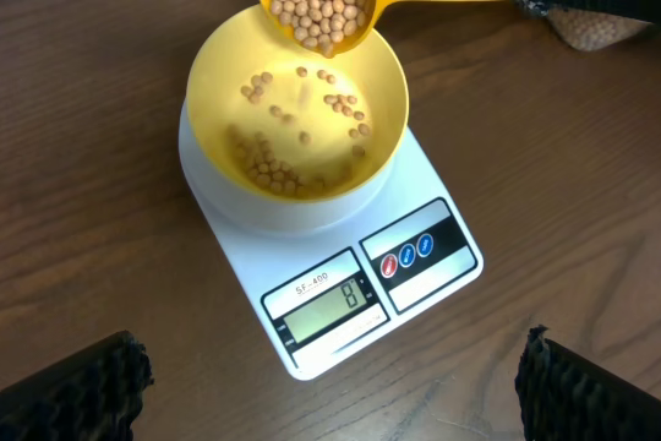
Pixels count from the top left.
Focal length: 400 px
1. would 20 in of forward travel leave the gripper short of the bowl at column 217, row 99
no
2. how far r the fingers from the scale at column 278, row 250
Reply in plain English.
The scale at column 278, row 250 is located 6.4 in from the end effector's fingertips.
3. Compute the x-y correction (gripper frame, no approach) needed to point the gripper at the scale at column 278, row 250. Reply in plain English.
In the tool frame, pointing the fingers straight at the scale at column 278, row 250 calls for a shift of 1.4 in to the left and 2.2 in down.
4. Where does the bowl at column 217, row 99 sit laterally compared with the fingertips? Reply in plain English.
The sideways correction needed to align the end effector with the bowl at column 217, row 99 is 2.7 in to the left.
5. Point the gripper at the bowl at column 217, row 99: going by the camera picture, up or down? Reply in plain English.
To aim directly at the bowl at column 217, row 99, the end effector must shift, in its own camera frame, up.
